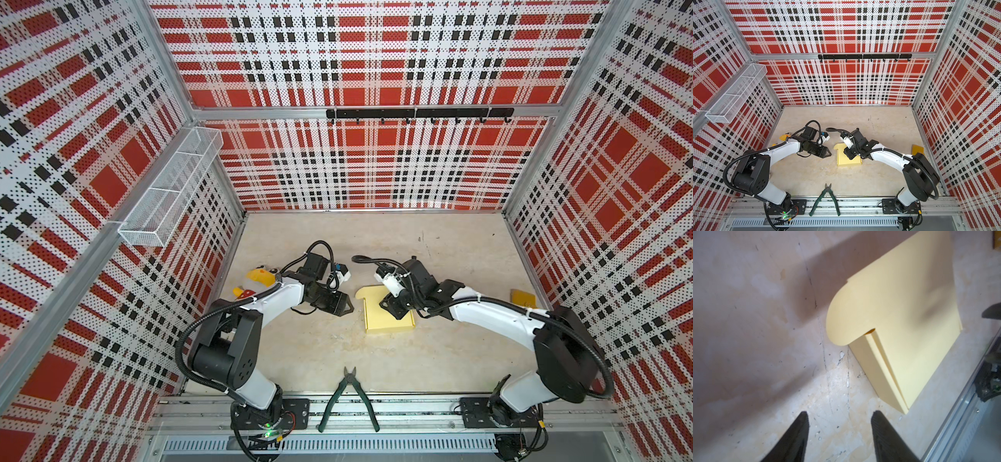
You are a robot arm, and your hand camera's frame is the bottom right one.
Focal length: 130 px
If I want the jaws centered on the box at (903, 326) vertically in the wrist view, how far up or down do I go, in inches? Use signs: + is up.
Answer:
1.8
Compute the distance along the gripper's forward axis from the finger tips to the box at (903, 326). (in inches)
Answer:
2.2
